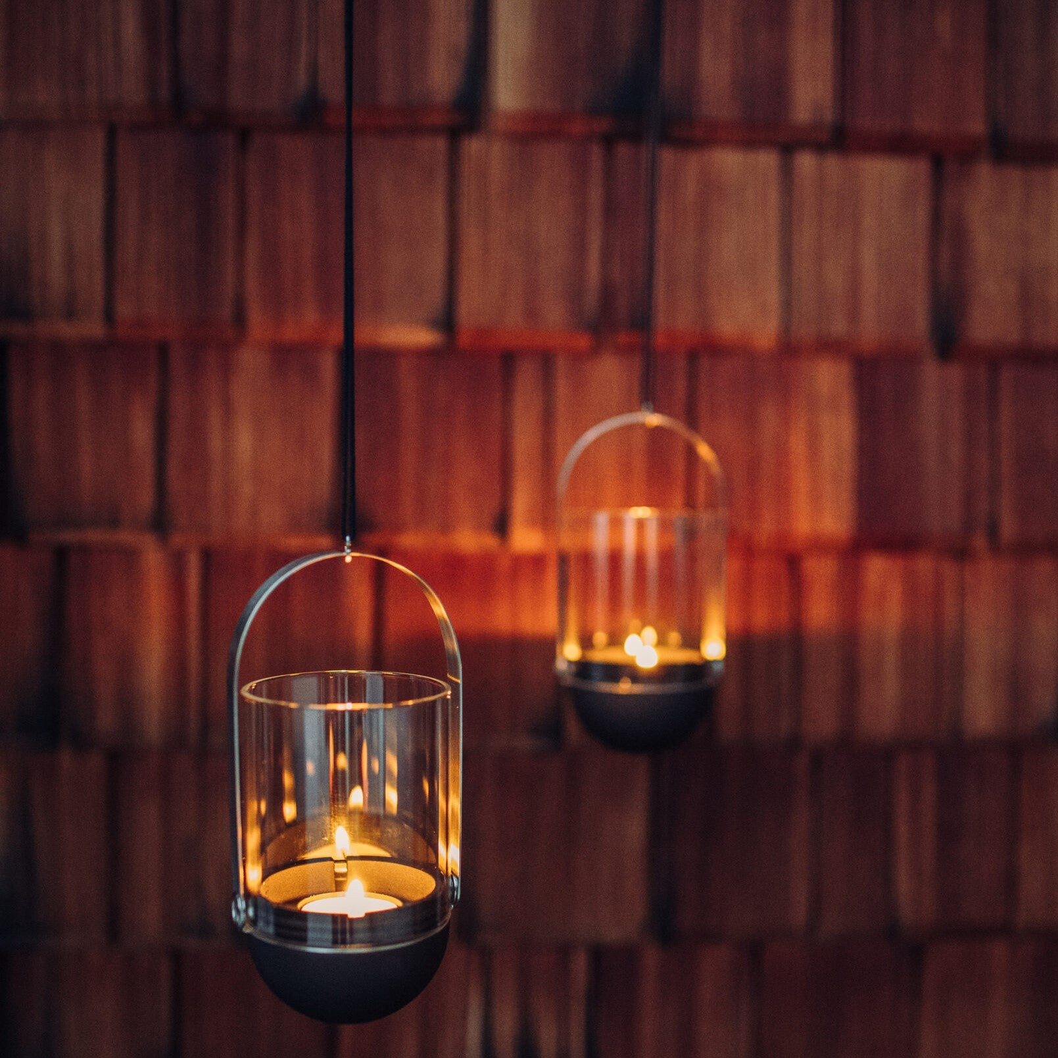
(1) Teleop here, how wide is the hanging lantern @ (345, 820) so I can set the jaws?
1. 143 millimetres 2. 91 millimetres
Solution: 2.
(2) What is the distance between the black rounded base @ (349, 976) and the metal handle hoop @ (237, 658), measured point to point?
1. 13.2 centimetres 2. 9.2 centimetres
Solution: 1.
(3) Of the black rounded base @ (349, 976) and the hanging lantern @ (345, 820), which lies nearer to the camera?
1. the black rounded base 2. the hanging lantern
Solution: 1.
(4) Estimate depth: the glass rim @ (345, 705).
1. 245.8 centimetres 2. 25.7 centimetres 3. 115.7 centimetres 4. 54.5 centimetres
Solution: 4.
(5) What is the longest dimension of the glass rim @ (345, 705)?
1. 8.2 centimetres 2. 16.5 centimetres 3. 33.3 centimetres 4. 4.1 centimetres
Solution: 1.
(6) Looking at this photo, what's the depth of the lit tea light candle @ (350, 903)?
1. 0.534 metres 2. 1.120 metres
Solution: 1.
